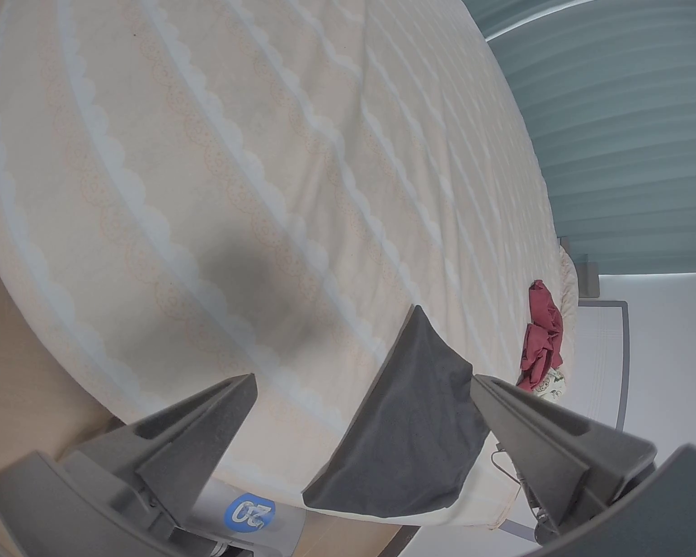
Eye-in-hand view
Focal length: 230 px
what depth is pixel (198, 311) at
1: 13.2 cm
2: 6.8 cm
3: 3.5 cm
Answer: 1: 13.2 cm
Which sits in front relative to the camera, pixel (470, 345) or pixel (420, 368)?
1: pixel (470, 345)
2: pixel (420, 368)
Answer: 2: pixel (420, 368)
What's the depth to pixel (523, 239)?
1: 110.6 cm
2: 53.8 cm
Answer: 2: 53.8 cm
